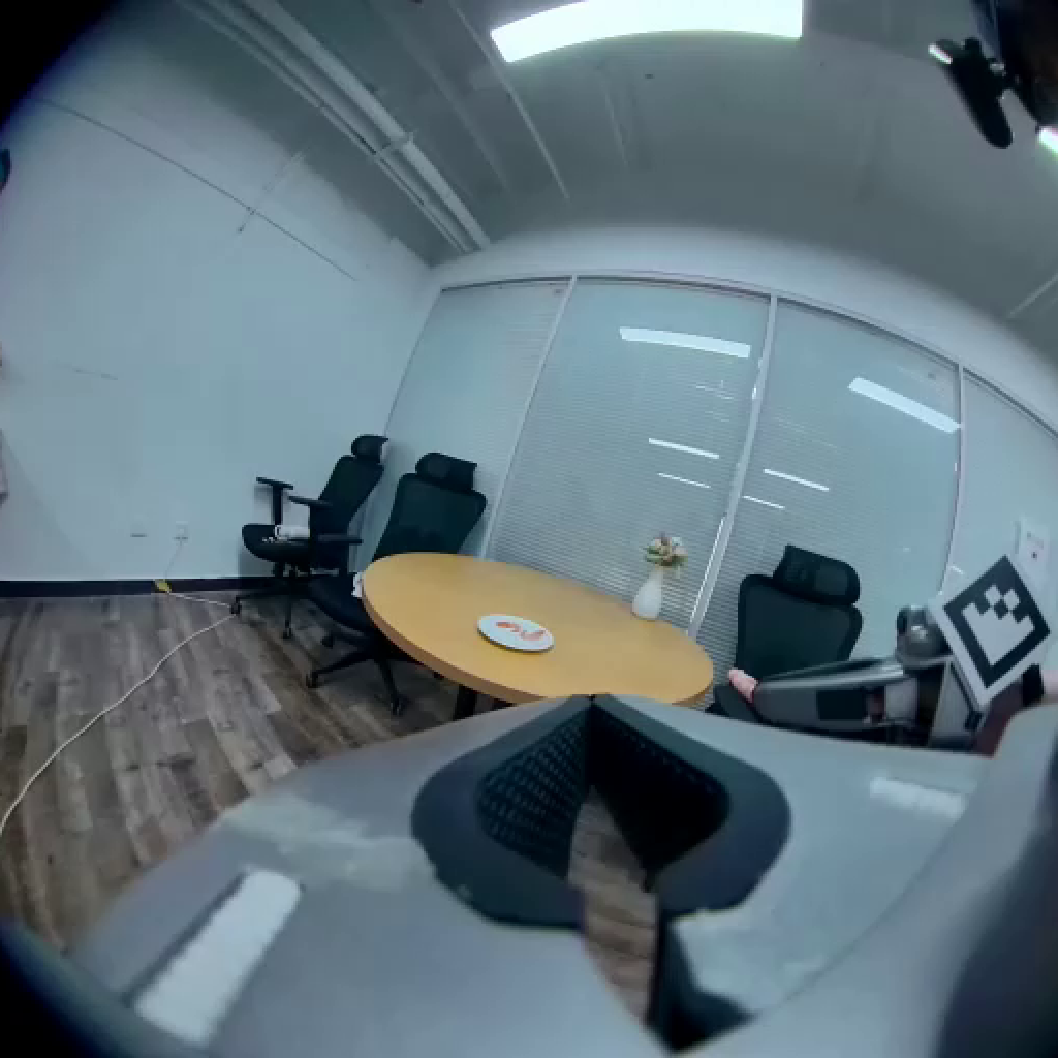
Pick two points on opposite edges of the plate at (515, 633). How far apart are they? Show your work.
Real span ≈ 15.4 cm
Opposite edges: (477, 625), (554, 641)
Span in pixels = √((554 - 477)² + (641 - 625)²) = 79 px
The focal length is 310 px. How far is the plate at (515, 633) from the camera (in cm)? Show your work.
Depth = focal length × real span / span in pixels = 310 × 15.4 / 79 = 60.4 cm
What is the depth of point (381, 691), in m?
1.169
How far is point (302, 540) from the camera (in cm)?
136.0
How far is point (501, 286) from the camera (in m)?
1.621
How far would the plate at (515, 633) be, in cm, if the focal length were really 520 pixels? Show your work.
Depth = focal length × real span / span in pixels = 520 × 15.4 / 79 = 101.4 cm
